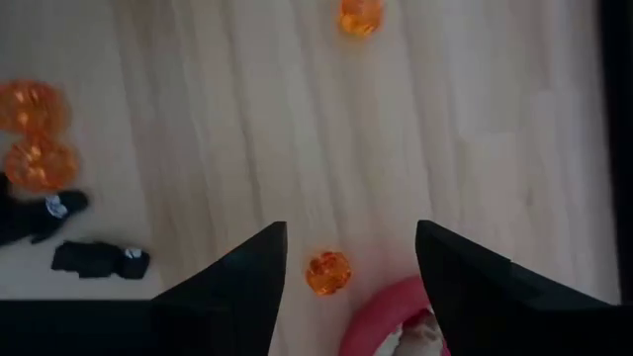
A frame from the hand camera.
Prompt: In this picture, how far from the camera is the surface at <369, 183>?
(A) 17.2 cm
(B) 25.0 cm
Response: (A)

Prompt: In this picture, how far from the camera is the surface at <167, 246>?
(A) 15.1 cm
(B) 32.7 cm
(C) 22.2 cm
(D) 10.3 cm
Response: (A)

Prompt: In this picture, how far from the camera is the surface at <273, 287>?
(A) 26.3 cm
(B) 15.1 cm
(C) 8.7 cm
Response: (C)

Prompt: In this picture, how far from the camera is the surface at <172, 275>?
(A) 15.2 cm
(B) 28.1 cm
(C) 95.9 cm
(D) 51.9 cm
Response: (A)

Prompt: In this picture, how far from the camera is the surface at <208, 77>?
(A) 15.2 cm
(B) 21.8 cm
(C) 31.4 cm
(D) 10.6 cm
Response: (A)

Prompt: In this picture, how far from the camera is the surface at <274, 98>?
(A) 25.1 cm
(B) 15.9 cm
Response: (B)

